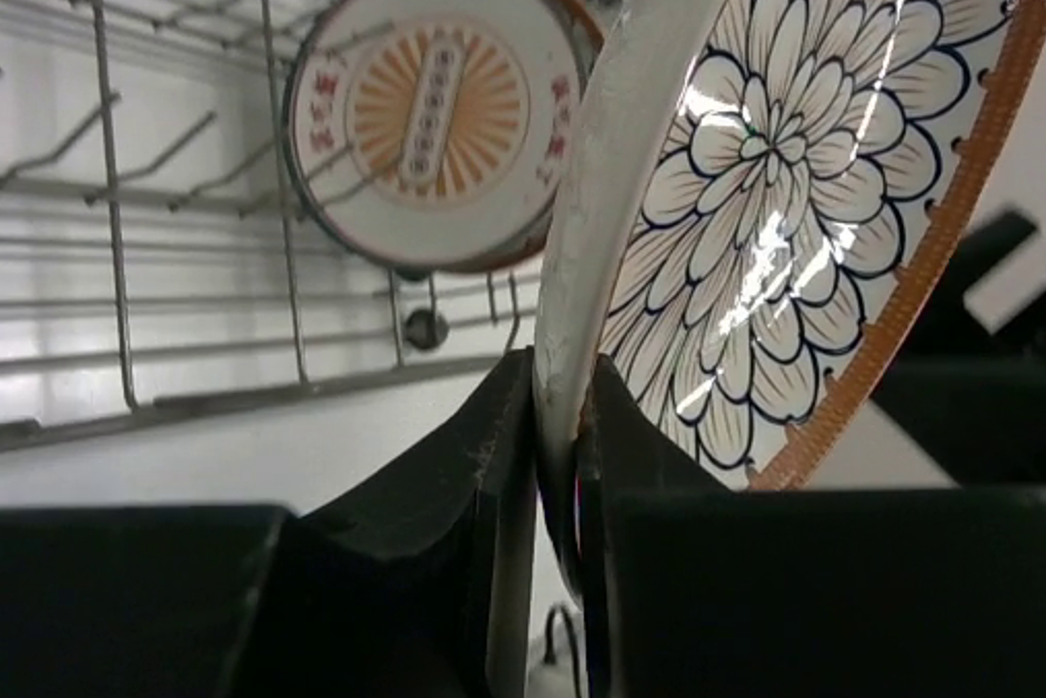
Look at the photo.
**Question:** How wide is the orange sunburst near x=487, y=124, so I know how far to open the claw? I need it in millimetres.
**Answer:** The orange sunburst near x=487, y=124 has a width of 115 millimetres.

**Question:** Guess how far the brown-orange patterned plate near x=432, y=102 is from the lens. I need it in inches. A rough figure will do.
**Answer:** The distance between the lens and the brown-orange patterned plate near x=432, y=102 is 20 inches.

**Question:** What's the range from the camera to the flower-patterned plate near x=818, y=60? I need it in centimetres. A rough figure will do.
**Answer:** Looking through the camera, the flower-patterned plate near x=818, y=60 is about 21 centimetres away.

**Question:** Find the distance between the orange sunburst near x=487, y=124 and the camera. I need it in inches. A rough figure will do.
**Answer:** In this image, the depth of the orange sunburst near x=487, y=124 is roughly 20 inches.

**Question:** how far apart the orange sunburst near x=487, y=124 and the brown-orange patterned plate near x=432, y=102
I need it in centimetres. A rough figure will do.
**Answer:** The Euclidean distance from the orange sunburst near x=487, y=124 to the brown-orange patterned plate near x=432, y=102 measures 4 centimetres.

